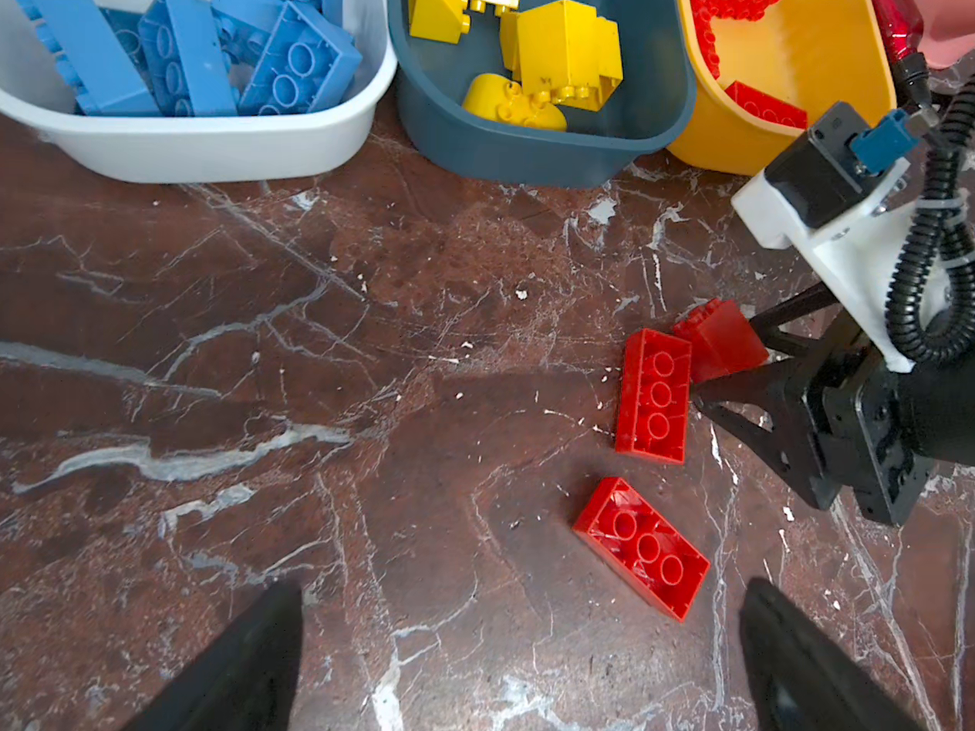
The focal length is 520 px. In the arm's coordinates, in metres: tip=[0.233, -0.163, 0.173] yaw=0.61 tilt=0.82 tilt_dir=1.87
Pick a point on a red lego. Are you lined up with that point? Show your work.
Red lego: at (623, 528)
Going straight down, the gripper lands at: (403, 541)
Gap right in the picture ≈ 0.106 m
Gap up in the picture ≈ 0.004 m
Picture right, in the arm's axes = (cos(yaw), sin(yaw)) = (cos(0.61), sin(0.61)) = (0.820, 0.573)
Picture up, in the arm's axes = (-sin(yaw), cos(yaw)) = (-0.573, 0.820)
Move = gap right · picture right + gap up · picture up = 0.106 · (0.820, 0.573) + 0.004 · (-0.573, 0.820) = (0.085, 0.064) m
Goal = tip + move = (0.233, -0.163) + (0.085, 0.064) = (0.318, -0.099) m
Distance to move = √(0.085² + 0.064²) = 0.106 m
Lined up (within 0.02 m)? 0.106 ≥ 0.02, so no
